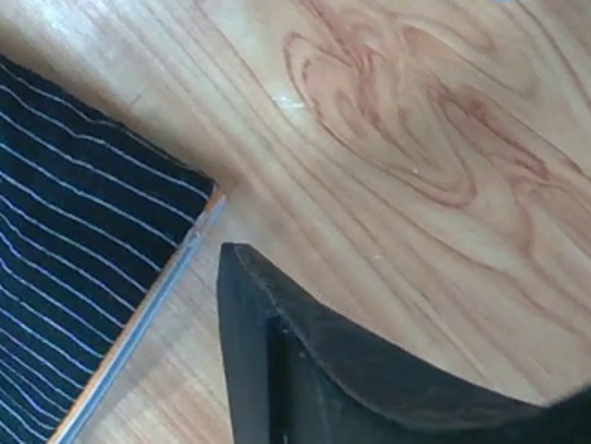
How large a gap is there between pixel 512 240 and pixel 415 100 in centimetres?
3.3

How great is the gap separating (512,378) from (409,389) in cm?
9.8

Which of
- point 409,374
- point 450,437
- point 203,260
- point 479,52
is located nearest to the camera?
point 450,437

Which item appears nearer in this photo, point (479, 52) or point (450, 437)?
point (450, 437)

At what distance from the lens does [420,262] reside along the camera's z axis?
16.8cm

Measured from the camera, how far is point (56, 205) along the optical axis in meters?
0.16

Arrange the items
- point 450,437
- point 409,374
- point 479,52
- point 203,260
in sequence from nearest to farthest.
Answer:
point 450,437, point 409,374, point 479,52, point 203,260

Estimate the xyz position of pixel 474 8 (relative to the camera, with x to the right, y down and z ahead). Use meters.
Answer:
(0.031, -0.039, 0.150)

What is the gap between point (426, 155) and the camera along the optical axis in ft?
0.53

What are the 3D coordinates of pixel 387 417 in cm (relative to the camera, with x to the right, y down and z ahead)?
(0.7, 1.5, 6.7)

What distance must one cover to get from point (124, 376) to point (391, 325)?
0.07 metres

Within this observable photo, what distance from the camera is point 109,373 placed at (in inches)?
7.36

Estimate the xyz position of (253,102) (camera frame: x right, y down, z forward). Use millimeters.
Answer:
(-9, -24, 162)

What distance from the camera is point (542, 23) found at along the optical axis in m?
0.15

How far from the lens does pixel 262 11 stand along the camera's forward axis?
0.510ft

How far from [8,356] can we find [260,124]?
0.260ft

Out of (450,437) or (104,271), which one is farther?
(104,271)

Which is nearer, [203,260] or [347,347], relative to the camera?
[347,347]

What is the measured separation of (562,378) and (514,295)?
0.02 metres

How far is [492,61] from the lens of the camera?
0.15 metres

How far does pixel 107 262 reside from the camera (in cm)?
16.5

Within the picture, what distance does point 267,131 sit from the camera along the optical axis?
16.4cm

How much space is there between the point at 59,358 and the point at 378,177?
8.0cm
